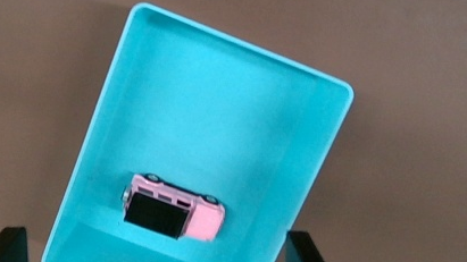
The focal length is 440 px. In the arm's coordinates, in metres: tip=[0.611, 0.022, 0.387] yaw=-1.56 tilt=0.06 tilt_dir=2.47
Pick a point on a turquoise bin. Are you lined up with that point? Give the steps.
Turquoise bin: at (215, 101)
Spot straight below the gripper: (188, 79)
Offset right in the image ≈ 0.033 m
Offset up in the image ≈ -0.027 m
Image right, in the arm's axes = (cos(yaw), sin(yaw)) = (cos(-1.56), sin(-1.56)) = (0.011, -1.000)
Image up, in the arm's axes = (-sin(yaw), cos(yaw)) = (1.000, 0.011)
Move = offset right × image right + offset up × image up = 0.033 × (0.011, -1.000) + (-0.027) × (1.000, 0.011) = (-0.027, -0.033) m
Goal = tip + move = (0.611, 0.022) + (-0.027, -0.033) = (0.584, -0.011) m
Length of the move = √((-0.027)² + (-0.033)²) = 0.043 m
Lined up (within 0.02 m)? 0.043 ≥ 0.02, so no
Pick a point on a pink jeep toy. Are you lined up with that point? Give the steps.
Pink jeep toy: at (173, 213)
Spot straight below the gripper: (188, 79)
Offset right in the image ≈ -0.019 m
Offset up in the image ≈ -0.157 m
Image right, in the arm's axes = (cos(yaw), sin(yaw)) = (cos(-1.56), sin(-1.56)) = (0.011, -1.000)
Image up, in the arm's axes = (-sin(yaw), cos(yaw)) = (1.000, 0.011)
Move = offset right × image right + offset up × image up = -0.019 × (0.011, -1.000) + (-0.157) × (1.000, 0.011) = (-0.157, 0.017) m
Goal = tip + move = (0.611, 0.022) + (-0.157, 0.017) = (0.454, 0.039) m
Length of the move = √((-0.157)² + 0.017²) = 0.158 m
Lined up (within 0.02 m)? 0.158 ≥ 0.02, so no
